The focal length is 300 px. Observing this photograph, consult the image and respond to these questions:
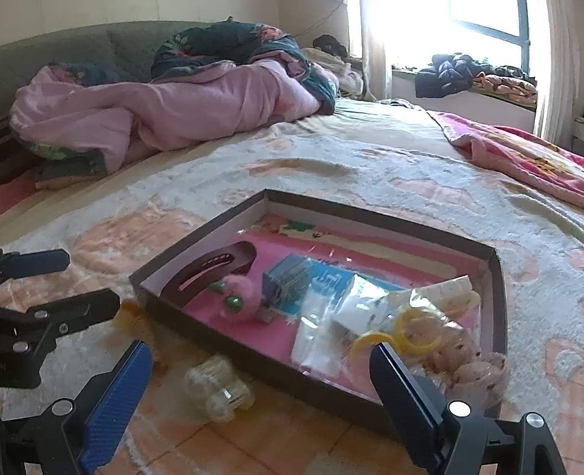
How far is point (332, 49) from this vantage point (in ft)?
7.564

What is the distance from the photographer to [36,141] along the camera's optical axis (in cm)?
55.9

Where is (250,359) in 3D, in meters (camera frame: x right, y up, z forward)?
(-0.026, -0.078, 0.182)

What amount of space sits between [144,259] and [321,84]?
110.0cm

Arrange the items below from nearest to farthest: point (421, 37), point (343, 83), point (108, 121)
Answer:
point (108, 121)
point (343, 83)
point (421, 37)

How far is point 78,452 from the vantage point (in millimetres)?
45

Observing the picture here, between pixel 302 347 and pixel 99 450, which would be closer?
pixel 99 450

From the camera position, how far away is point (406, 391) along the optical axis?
0.078m

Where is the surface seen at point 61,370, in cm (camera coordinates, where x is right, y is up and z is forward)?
(-18.8, -10.7, 17.6)

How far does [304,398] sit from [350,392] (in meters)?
0.041

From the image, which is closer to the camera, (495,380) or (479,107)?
(495,380)

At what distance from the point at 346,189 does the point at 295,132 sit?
1.342ft

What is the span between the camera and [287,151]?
68.9 centimetres

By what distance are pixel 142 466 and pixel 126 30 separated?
1740 mm

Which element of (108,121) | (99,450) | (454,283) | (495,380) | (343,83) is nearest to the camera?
(99,450)

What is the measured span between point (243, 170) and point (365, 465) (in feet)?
1.763

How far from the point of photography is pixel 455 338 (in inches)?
7.29

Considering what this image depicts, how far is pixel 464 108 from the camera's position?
2161 mm

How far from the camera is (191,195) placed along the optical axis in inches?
19.49

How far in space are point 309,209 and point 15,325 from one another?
33.5 centimetres

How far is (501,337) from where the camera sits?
18.0 cm

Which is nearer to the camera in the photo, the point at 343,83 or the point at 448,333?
the point at 448,333

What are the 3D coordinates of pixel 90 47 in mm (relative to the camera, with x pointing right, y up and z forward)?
(-857, 891, 928)
